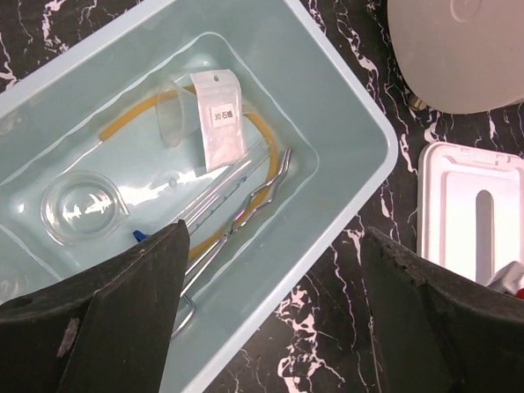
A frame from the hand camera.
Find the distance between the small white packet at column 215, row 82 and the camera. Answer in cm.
36.9 cm.
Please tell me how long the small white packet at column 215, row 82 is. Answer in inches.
Maybe 3.6 in.
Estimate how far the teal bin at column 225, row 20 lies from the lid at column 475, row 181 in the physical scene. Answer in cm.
Straight line: 40.8 cm.
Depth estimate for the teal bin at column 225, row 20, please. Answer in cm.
Close to 34.5 cm.
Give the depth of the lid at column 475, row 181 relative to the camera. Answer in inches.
I'd say 21.3 in.
